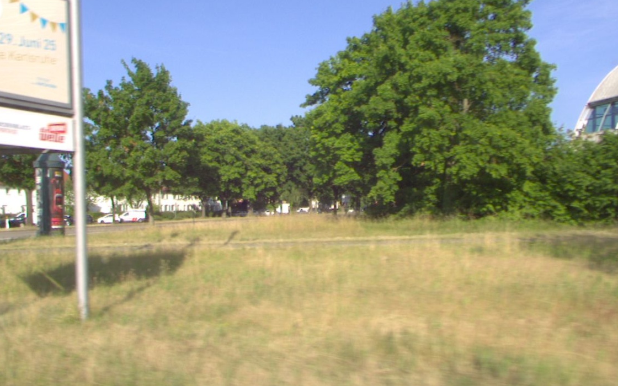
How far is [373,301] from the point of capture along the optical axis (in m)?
8.97

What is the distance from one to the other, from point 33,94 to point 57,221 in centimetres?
2527

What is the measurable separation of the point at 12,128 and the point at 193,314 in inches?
138

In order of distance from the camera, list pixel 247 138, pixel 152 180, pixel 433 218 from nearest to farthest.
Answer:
pixel 433 218
pixel 152 180
pixel 247 138

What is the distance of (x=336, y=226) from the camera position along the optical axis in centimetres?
2755

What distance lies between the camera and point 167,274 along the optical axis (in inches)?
482

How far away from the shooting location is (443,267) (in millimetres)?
12378

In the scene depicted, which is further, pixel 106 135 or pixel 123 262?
pixel 106 135

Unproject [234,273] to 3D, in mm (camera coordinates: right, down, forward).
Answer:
(-1693, 1772, 12152)

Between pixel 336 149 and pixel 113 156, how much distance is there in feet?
55.9

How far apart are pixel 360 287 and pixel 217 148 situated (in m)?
39.5

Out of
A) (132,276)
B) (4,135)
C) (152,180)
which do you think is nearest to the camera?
(4,135)

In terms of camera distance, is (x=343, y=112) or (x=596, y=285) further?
(x=343, y=112)

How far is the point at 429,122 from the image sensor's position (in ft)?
88.6

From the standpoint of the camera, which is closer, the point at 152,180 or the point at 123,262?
the point at 123,262

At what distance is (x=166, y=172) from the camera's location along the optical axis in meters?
35.7

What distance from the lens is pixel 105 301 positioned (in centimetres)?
893

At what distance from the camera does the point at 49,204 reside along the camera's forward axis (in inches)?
1154

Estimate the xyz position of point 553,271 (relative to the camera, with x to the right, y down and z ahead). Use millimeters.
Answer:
(5160, 1616, 11814)

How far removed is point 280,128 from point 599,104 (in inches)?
1206

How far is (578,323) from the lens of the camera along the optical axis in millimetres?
6995

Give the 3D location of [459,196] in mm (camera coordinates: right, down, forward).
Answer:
(9166, 236, 33982)

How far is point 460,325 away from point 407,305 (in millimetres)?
1494
